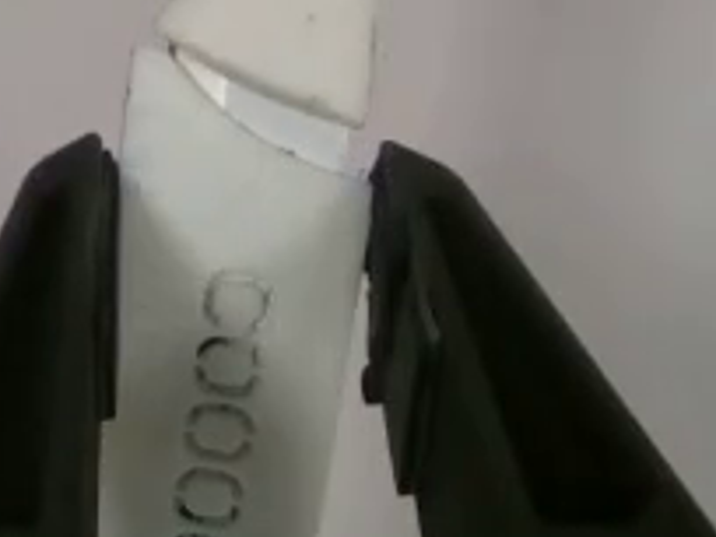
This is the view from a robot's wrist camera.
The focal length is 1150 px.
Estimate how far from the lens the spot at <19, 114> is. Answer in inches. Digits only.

10.0

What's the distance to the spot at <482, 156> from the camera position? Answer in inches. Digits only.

10.1

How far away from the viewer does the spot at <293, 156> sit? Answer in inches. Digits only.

4.4

